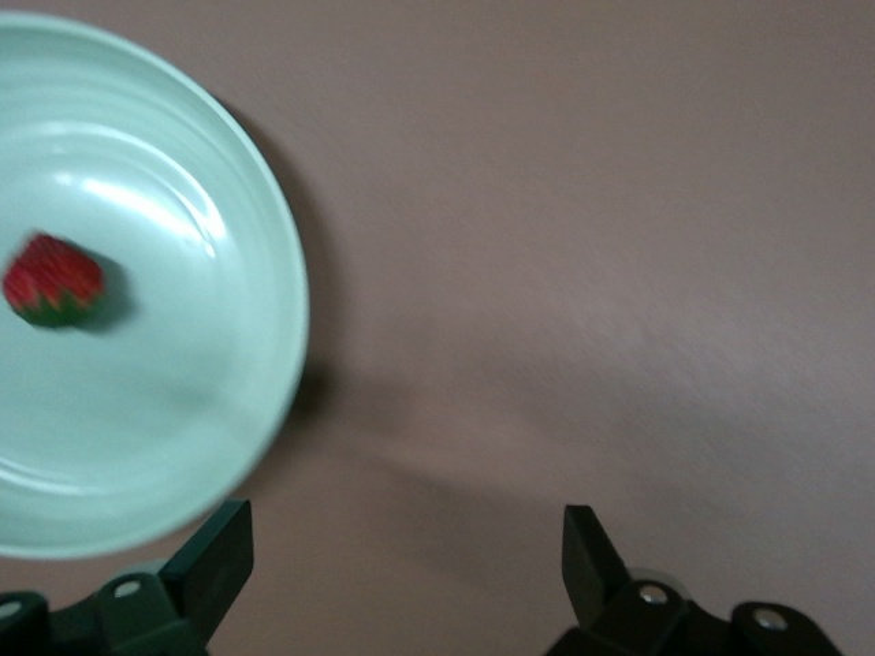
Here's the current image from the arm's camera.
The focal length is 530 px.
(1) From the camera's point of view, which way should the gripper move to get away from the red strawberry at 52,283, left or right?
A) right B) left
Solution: A) right
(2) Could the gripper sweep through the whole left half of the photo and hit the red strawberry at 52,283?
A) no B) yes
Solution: B) yes
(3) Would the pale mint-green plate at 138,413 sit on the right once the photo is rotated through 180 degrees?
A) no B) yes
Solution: B) yes
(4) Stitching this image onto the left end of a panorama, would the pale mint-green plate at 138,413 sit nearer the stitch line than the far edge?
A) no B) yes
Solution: A) no
